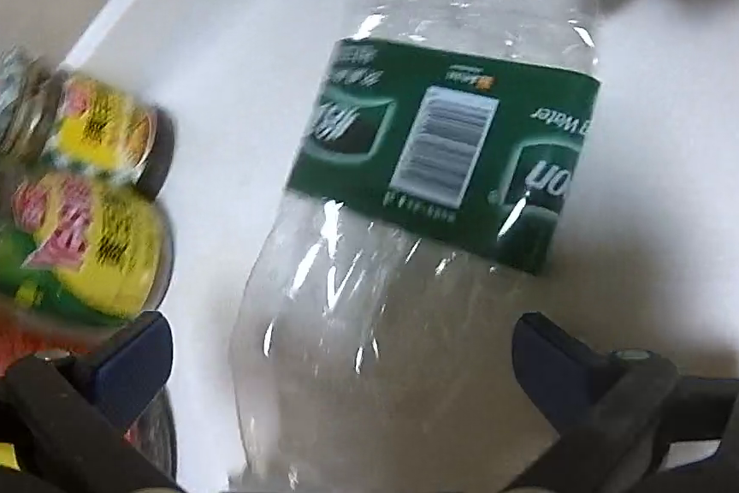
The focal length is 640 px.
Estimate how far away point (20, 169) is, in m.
0.255
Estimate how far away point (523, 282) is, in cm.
16.3
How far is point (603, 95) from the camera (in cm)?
16.5
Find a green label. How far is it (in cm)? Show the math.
Position in the image: (471, 160)
Edges: (413, 232), (471, 56)
Size in the image = sqrt((471 - 413)^2 + (232 - 56)^2) = 185 px
Real size: about 5.3 cm
Depth = focal length * real size / size in the image = 640 * 5.3 / 185 = 18.3 cm
